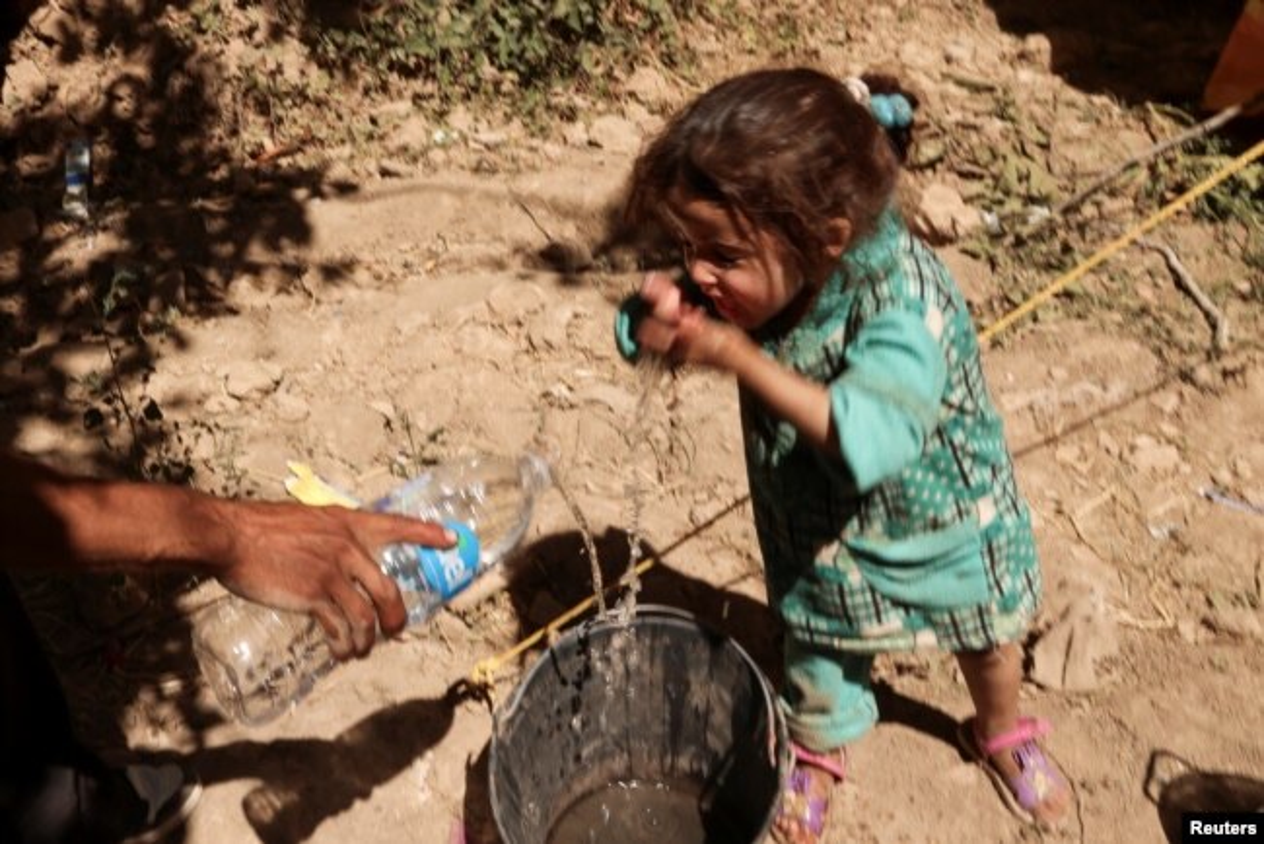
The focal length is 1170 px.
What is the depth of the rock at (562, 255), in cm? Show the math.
Opposite edges: (543, 248), (592, 268)
Real size ≈ 16.9 cm
Size in the image = sqrt((592 - 543)^2 + (268 - 248)^2) = 53 px
Depth = focal length * real size / size in the image = 1170 * 16.9 / 53 = 373.1 cm
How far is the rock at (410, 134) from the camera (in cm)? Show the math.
Opposite edges: (385, 139), (429, 139)
Real size ≈ 15.3 cm
Size in the image = 429 - 385 = 44 px
Depth = focal length * real size / size in the image = 1170 * 15.3 / 44 = 406.8 cm
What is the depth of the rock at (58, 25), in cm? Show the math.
Opposite edges: (28, 22), (79, 22)
Real size ≈ 18.2 cm
Size in the image = 79 - 28 = 51 px
Depth = focal length * real size / size in the image = 1170 * 18.2 / 51 = 417.5 cm
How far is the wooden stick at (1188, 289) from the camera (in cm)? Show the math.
Opposite edges: (1150, 238), (1226, 352)
Real size ≈ 40.6 cm
Size in the image = sqrt((1226 - 1150)^2 + (352 - 238)^2) = 137 px
Depth = focal length * real size / size in the image = 1170 * 40.6 / 137 = 346.7 cm
